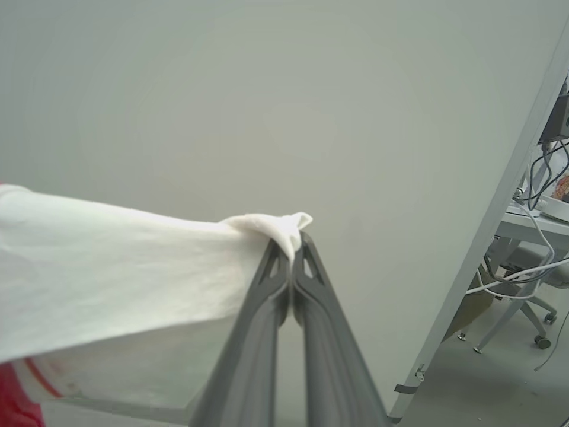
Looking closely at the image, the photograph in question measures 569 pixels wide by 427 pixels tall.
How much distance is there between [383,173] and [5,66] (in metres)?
0.604

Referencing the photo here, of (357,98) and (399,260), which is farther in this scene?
(399,260)

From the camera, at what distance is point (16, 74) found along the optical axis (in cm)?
43.0

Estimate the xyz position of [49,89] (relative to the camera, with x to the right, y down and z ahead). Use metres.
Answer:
(-0.366, -0.194, 0.436)

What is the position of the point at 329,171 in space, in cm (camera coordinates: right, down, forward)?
(6.8, -6.4, 44.4)

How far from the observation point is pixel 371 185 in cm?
44.5

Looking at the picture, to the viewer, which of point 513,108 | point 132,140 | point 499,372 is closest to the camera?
point 513,108

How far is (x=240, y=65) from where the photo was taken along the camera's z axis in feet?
1.325

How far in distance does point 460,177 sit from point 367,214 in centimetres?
14.6

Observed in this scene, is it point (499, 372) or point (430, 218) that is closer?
point (430, 218)

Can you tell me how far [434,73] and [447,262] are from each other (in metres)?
0.292

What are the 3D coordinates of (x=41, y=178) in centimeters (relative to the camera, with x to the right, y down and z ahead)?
(-42.1, -6.0, 48.9)

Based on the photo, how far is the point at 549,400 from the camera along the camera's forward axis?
118.2 cm

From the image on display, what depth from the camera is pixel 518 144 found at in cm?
39.3

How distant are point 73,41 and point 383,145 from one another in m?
0.477

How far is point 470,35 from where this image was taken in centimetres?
36.7

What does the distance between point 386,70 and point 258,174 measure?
231mm

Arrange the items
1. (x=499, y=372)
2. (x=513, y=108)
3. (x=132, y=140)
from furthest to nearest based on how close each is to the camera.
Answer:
(x=499, y=372), (x=132, y=140), (x=513, y=108)

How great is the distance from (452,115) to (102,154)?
1.758ft

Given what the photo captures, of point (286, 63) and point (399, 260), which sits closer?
point (286, 63)

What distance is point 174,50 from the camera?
404mm

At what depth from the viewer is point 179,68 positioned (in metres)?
0.412

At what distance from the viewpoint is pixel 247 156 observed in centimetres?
44.7
